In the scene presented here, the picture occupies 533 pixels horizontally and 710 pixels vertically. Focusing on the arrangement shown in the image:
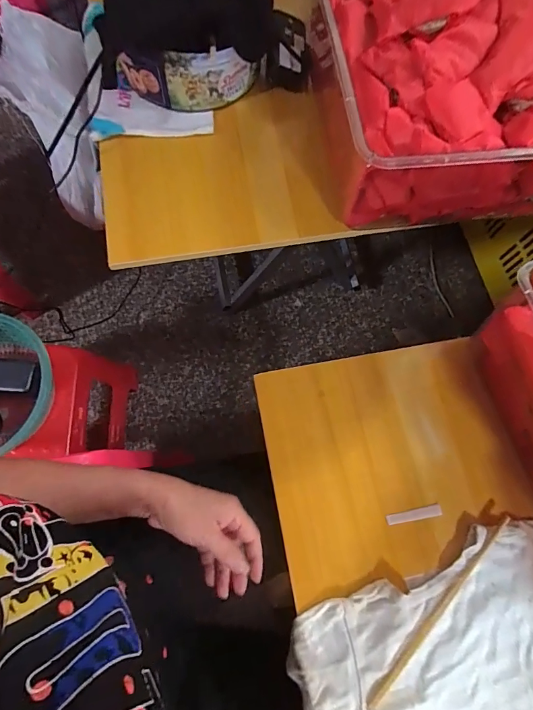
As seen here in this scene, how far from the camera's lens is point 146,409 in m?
0.95

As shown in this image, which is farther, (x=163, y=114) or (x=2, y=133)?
(x=2, y=133)

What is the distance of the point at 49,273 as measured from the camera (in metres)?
1.06

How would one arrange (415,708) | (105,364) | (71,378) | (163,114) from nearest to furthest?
1. (415,708)
2. (163,114)
3. (71,378)
4. (105,364)

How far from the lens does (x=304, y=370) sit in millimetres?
465

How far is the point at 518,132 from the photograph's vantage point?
358mm

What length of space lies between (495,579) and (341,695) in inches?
7.47

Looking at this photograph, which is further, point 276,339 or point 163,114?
point 276,339

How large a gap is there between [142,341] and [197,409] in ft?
0.75

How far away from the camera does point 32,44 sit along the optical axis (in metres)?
0.76

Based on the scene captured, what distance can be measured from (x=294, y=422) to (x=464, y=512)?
0.20m

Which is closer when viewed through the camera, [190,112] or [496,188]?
[496,188]

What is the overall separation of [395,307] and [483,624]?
30.72 inches

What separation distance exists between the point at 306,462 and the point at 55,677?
29.4 centimetres

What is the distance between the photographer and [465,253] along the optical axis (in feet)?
3.51

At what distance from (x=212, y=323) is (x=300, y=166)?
0.51 m

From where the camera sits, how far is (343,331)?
103.1cm

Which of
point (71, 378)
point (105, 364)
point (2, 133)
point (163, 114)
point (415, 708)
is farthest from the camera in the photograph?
point (2, 133)

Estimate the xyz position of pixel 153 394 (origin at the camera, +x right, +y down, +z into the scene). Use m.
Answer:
(-0.275, 0.096, 0.957)

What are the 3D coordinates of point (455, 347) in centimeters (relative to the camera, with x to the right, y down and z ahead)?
(22.4, -0.8, 47.1)

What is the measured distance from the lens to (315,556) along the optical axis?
422 millimetres

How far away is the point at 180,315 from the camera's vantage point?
1.03 m

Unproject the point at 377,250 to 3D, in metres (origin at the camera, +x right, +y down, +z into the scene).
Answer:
(0.301, -0.286, 1.078)
